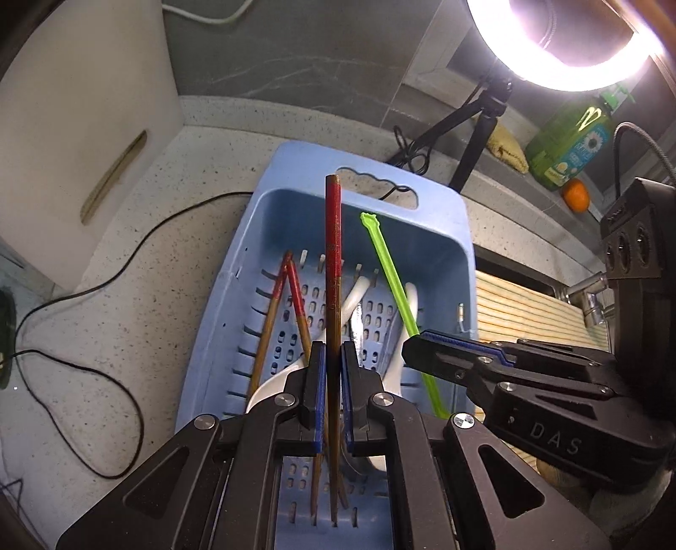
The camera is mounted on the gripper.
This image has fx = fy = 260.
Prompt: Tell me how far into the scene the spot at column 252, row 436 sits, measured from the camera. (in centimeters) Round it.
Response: 6 cm

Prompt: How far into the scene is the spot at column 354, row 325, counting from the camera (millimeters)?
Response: 224 mm

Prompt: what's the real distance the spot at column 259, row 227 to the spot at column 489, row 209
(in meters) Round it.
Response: 0.39 m

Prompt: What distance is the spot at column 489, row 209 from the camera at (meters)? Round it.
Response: 0.38 m

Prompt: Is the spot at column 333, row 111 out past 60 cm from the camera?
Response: No

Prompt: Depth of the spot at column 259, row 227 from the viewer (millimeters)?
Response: 184 mm

